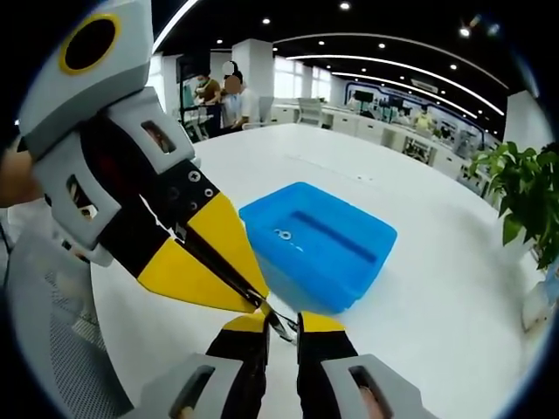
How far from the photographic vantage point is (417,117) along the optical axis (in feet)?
10.069

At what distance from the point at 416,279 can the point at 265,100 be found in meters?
2.290

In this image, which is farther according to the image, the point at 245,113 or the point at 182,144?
the point at 245,113

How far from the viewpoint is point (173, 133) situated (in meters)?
0.068

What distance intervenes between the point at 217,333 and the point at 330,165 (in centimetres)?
48.7

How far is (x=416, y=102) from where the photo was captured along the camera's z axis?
10.990ft

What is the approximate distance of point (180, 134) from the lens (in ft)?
0.229

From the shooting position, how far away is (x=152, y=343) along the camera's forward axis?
0.127 m

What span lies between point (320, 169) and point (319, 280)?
1.192 ft

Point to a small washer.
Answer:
[282, 235]

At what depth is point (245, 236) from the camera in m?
0.075

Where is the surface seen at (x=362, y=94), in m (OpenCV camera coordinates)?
(1.949, -3.089, 3.413)

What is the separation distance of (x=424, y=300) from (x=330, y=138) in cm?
78.8

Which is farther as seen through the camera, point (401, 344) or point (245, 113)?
point (245, 113)

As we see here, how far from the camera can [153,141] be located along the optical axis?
0.202 ft

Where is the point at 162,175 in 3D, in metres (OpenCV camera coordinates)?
(-0.049, -0.019, 0.062)

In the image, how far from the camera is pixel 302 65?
393.0 centimetres

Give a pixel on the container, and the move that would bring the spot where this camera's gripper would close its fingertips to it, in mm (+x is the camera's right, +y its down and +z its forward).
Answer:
(319, 249), offset (47, -23, 122)
